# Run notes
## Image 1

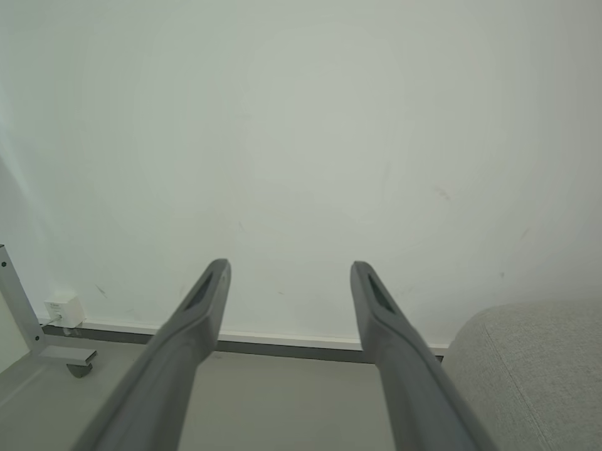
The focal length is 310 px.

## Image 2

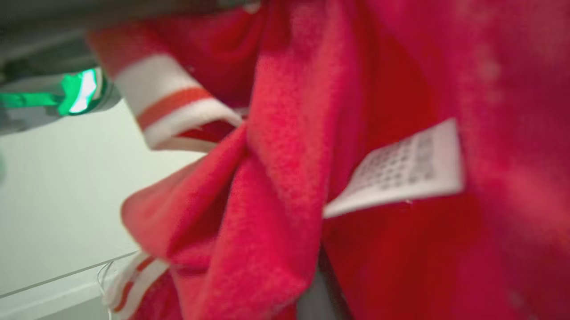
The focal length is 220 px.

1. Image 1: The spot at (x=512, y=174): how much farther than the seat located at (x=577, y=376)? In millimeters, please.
291 mm.
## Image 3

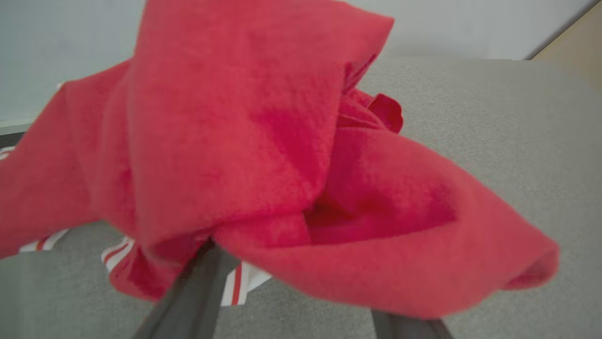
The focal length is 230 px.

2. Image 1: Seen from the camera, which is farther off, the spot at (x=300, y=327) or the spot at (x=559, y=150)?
The spot at (x=300, y=327), by depth.
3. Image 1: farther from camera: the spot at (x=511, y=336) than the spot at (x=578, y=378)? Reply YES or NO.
YES.
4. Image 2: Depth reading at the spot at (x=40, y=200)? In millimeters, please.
I'd estimate 415 mm.
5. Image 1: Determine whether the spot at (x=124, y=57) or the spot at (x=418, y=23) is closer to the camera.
The spot at (x=418, y=23) is closer.
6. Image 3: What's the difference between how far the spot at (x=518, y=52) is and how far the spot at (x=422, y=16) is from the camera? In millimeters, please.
Close to 132 mm.
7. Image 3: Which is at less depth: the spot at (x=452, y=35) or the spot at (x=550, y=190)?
The spot at (x=550, y=190) is closer.
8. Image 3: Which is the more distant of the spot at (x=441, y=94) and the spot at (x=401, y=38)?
The farther one is the spot at (x=401, y=38).
